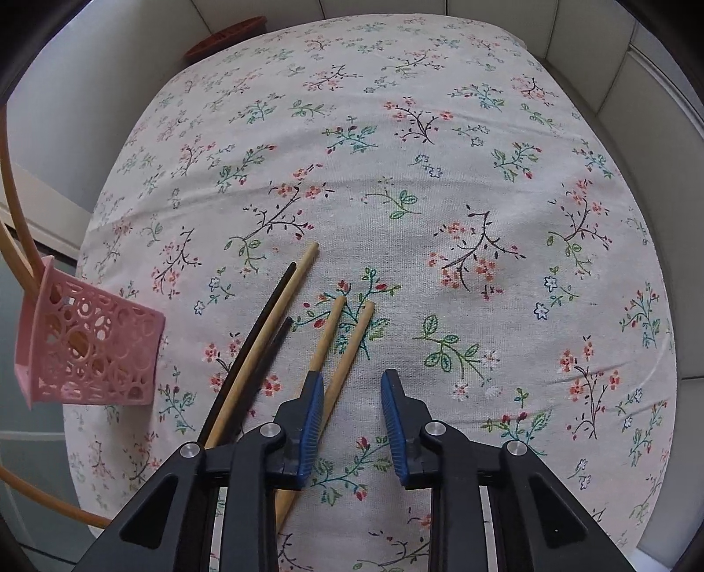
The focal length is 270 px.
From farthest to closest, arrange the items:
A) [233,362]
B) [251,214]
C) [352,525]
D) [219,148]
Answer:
[219,148]
[251,214]
[233,362]
[352,525]

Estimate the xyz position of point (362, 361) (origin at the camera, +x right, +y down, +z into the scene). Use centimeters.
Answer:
(0.4, 2.5, 12.9)

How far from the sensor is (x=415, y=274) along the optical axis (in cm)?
13.5

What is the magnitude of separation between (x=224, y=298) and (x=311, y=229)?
0.067 m

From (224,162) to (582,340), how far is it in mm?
275

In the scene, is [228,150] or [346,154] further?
[228,150]

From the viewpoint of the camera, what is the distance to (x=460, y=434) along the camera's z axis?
0.072 meters

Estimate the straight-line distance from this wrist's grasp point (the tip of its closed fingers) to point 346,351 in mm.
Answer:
17

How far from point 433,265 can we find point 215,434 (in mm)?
151

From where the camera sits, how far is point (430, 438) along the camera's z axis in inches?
2.82

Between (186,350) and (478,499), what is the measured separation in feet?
0.556

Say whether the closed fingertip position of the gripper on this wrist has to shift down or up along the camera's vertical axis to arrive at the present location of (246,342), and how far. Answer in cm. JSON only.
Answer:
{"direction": "up", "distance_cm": 1.9}

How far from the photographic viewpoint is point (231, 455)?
68mm

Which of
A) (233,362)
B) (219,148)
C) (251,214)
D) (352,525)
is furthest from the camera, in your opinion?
(219,148)

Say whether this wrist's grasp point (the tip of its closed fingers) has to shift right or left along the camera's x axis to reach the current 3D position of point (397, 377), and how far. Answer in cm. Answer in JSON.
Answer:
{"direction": "right", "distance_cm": 1.8}

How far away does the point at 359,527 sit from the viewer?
0.108 m

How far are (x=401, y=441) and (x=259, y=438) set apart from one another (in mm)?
43

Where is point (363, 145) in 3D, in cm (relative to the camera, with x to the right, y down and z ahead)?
(0.7, -11.2, 16.1)

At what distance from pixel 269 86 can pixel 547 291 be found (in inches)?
11.79

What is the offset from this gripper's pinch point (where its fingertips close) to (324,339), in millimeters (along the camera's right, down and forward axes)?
(-15, -22, 4)

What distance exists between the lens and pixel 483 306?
125 millimetres

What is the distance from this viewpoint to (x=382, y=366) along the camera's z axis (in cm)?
12.7

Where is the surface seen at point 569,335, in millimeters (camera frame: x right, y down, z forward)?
(116, 14, 112)

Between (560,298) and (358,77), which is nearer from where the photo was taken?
(560,298)

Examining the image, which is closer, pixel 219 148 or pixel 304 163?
pixel 304 163

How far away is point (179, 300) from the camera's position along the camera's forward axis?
158 mm

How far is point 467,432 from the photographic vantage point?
0.112 metres
